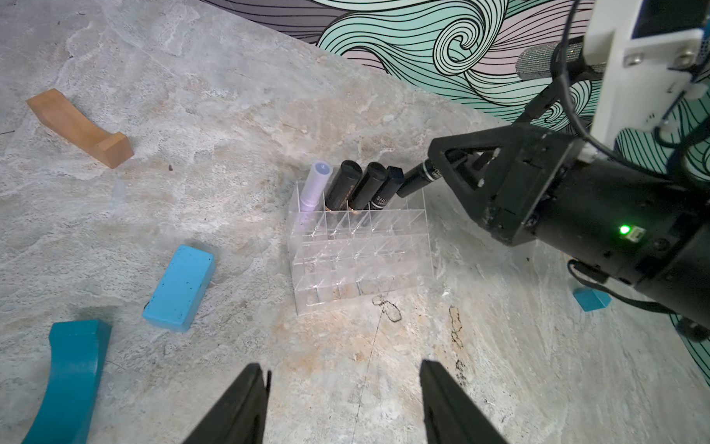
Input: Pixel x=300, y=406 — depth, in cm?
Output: 22 cm.
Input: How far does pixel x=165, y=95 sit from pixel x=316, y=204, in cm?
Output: 24 cm.
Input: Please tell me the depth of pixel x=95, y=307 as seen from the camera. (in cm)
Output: 19 cm.
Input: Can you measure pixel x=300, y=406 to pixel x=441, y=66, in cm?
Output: 62 cm.
